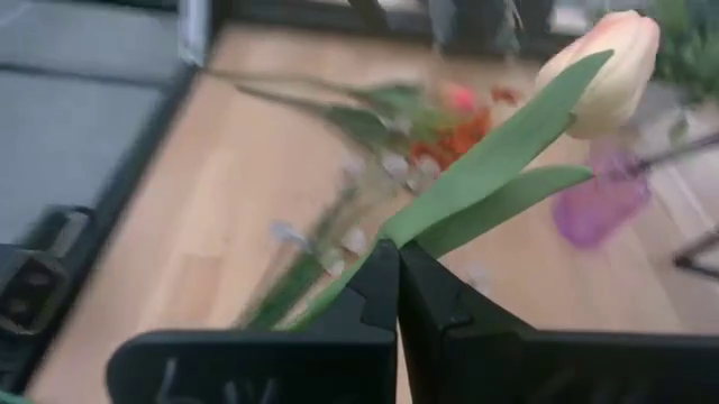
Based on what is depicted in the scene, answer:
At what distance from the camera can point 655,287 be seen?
0.317 metres

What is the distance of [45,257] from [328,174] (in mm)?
223

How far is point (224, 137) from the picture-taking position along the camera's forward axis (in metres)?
0.377

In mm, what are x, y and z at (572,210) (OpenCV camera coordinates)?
(196, 10, 334)

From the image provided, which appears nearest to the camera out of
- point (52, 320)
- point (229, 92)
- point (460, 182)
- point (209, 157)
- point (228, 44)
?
point (460, 182)

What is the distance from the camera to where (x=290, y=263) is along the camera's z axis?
0.292 metres

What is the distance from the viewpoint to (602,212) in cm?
31.3

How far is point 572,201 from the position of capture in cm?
33.3

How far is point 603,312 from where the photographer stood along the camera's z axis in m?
0.297

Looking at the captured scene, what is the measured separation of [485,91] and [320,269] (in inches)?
13.19

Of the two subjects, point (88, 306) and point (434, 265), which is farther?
point (88, 306)

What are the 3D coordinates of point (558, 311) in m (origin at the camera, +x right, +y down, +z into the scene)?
(0.162, 0.090, 0.293)

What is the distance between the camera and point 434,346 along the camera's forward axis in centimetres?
6.6

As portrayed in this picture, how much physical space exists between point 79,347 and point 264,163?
0.203m

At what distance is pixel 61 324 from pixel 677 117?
1.999 ft

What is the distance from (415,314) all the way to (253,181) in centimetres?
29.2

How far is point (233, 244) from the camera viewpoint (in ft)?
0.984

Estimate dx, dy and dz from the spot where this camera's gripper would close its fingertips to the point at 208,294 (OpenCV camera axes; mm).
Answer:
(-123, 52, 163)

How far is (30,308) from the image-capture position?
22.6cm

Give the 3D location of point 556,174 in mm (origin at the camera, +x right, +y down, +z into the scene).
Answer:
(59, -8, 108)

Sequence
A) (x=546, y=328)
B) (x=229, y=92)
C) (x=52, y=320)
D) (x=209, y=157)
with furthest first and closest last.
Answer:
(x=229, y=92) → (x=209, y=157) → (x=546, y=328) → (x=52, y=320)

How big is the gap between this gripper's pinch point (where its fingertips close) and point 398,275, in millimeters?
25

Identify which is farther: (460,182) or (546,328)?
(546,328)

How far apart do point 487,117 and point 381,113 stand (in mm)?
122

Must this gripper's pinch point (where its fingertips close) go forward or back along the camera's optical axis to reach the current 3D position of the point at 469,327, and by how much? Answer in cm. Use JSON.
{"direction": "back", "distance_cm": 4.9}

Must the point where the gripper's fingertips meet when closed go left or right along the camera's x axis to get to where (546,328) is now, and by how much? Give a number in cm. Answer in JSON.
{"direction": "right", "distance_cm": 13.6}
